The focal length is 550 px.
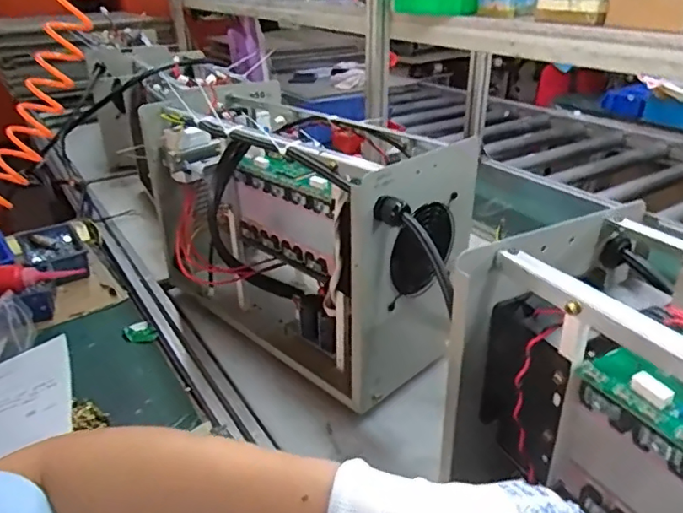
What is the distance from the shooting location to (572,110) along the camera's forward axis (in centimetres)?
208.6

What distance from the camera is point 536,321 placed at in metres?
0.402

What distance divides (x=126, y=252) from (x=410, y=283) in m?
0.705

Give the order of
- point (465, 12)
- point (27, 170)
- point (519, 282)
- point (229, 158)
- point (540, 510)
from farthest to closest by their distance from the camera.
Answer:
point (27, 170)
point (465, 12)
point (229, 158)
point (519, 282)
point (540, 510)

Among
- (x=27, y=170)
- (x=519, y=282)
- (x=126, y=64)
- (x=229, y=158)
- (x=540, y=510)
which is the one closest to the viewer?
(x=540, y=510)

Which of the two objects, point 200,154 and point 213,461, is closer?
point 213,461

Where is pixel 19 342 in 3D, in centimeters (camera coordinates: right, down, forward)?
(-48.9, 13.0, 83.8)

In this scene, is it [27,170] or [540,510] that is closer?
[540,510]

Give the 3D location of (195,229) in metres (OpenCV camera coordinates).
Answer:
(-0.241, -0.045, 0.909)

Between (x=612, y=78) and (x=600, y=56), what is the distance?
5.080 ft

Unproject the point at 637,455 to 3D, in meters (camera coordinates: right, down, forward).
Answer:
(0.350, 0.235, 0.654)

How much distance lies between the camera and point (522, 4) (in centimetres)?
107.2

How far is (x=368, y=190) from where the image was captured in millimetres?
534

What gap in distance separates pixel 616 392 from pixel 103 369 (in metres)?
0.703

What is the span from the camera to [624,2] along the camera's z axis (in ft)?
2.848

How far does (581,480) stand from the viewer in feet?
1.288

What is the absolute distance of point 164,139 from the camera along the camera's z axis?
847 mm

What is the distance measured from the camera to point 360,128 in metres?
0.727

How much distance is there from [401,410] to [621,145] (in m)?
1.625

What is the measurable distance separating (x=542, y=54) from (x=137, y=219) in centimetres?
89.9

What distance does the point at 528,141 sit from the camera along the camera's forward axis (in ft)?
6.509

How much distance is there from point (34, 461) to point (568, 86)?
242.8cm
